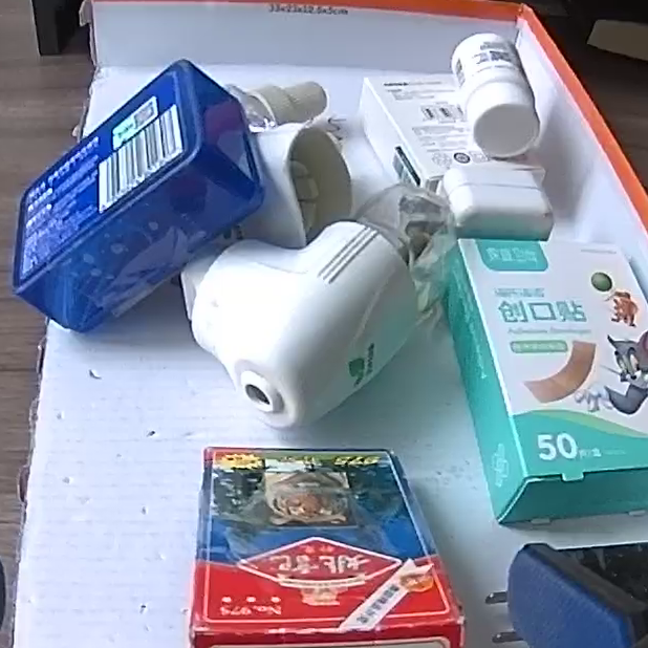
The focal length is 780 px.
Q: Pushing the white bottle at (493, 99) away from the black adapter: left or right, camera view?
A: Left.
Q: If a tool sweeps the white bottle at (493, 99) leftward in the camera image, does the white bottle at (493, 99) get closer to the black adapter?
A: No.
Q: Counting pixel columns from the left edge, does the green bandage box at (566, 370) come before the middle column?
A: No.
